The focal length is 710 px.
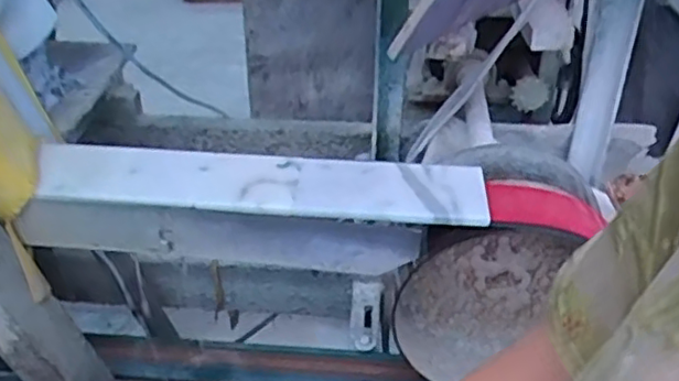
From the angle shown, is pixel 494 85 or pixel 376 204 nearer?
pixel 376 204

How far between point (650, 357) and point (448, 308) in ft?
2.405

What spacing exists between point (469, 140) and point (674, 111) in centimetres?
61.5

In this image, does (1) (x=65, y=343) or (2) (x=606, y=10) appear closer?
(1) (x=65, y=343)

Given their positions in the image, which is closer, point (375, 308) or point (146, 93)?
point (375, 308)

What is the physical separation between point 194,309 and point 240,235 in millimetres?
461

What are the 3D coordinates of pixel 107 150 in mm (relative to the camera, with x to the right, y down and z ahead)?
(-261, -45, 800)

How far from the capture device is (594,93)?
1.252 metres

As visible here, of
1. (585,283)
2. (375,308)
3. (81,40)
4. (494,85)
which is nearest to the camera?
(585,283)

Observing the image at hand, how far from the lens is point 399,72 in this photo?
4.070 ft

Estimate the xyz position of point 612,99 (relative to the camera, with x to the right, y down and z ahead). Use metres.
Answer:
(0.475, -0.158, 1.240)

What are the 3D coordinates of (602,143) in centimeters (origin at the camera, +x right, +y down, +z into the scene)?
(46.9, -8.4, 127.0)

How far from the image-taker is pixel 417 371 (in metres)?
0.911

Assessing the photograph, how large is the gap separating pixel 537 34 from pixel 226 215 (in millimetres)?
696

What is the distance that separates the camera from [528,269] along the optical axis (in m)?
0.866

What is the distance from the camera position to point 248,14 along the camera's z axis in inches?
59.00

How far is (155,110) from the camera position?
1.408 meters

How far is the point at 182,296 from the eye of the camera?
112.0 cm

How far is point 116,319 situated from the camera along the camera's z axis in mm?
1582

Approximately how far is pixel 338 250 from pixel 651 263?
48.5cm

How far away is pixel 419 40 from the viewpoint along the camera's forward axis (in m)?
1.097

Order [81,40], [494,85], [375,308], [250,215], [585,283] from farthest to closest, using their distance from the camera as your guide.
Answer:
[494,85]
[81,40]
[375,308]
[250,215]
[585,283]

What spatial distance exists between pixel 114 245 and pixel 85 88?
14.22 inches
